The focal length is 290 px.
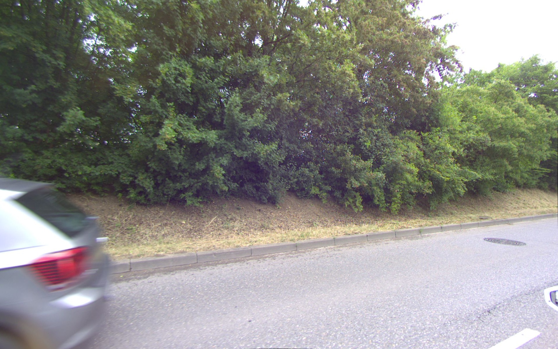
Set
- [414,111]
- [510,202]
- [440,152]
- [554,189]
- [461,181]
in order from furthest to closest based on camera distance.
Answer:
[554,189], [510,202], [461,181], [414,111], [440,152]

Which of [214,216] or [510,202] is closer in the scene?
[214,216]

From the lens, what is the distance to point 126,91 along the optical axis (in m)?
5.54

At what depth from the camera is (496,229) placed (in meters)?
8.61

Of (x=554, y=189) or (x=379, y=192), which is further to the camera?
(x=554, y=189)

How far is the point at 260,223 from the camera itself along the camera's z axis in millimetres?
7199

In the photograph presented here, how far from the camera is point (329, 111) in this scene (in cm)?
887

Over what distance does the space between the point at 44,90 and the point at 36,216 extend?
4838mm

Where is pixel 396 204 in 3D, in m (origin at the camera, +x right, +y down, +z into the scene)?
(4.17, 0.95, 10.36)

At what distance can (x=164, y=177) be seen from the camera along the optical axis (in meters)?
6.98

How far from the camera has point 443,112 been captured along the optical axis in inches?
440

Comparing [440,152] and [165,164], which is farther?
[440,152]

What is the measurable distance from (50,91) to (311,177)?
22.1ft

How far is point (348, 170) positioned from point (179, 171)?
5.37 metres

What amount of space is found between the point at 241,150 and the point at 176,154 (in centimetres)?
141

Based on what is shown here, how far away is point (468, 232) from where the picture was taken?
25.9ft

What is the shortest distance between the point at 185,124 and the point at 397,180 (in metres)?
6.85

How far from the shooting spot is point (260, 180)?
28.3 ft

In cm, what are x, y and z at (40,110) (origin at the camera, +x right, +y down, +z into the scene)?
(-515, -136, 613)

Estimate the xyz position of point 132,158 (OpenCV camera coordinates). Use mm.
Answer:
(-3385, -402, 6521)

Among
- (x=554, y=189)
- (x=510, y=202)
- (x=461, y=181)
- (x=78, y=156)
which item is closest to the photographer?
(x=78, y=156)

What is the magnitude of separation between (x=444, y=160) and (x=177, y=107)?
921cm

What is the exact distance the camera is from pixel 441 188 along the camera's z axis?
35.2 ft
